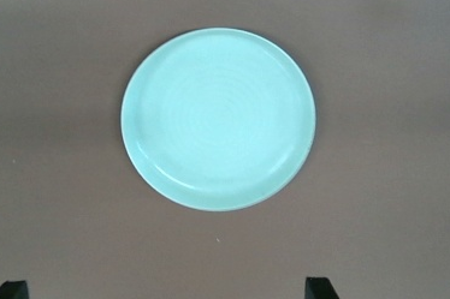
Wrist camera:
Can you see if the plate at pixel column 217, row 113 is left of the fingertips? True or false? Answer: False.
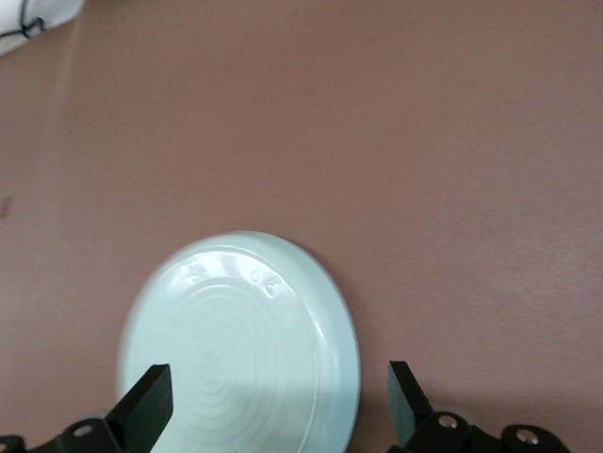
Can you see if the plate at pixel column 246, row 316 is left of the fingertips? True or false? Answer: True.
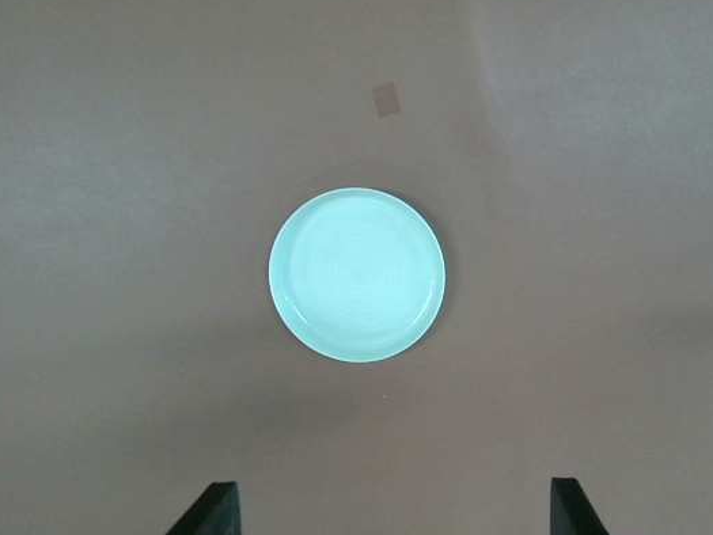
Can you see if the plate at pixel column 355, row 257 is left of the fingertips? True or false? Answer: True.
